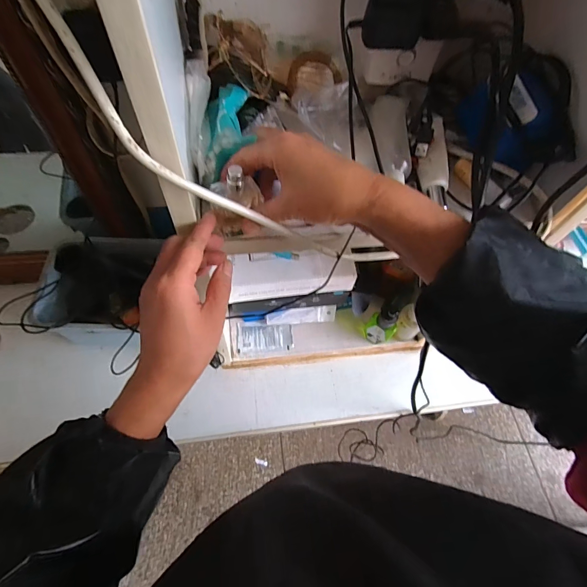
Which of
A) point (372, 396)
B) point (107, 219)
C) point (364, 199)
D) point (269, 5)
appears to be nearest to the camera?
point (364, 199)

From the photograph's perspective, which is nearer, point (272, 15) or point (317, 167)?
point (317, 167)

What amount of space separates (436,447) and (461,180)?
1.189 meters

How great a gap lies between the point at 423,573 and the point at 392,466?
1235 millimetres

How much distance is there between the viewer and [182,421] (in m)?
0.598

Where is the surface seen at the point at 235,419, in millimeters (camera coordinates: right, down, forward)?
(-99, 214, 610)

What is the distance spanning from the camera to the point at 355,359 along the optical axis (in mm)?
674

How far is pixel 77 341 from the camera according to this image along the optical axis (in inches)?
23.91

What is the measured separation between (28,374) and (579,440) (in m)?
0.753

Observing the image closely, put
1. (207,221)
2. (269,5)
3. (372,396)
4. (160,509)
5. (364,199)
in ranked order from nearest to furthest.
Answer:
(364,199)
(207,221)
(269,5)
(372,396)
(160,509)

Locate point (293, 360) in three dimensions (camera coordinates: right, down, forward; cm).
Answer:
(0.0, 12.3, 66.0)

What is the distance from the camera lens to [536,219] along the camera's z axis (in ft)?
1.184

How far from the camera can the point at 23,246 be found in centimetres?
75.8

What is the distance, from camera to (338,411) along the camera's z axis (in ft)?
2.046

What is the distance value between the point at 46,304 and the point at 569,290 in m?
0.656

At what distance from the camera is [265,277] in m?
0.551

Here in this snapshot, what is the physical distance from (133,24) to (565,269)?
0.279 m

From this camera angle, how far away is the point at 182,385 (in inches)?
10.53

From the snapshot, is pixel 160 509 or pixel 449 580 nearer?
pixel 449 580

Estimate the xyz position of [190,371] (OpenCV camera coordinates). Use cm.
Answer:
(-7.7, 5.9, 27.0)

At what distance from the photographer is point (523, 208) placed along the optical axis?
37.0cm

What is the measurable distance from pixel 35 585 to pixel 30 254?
66.5cm

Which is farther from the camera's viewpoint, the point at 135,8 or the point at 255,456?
the point at 255,456
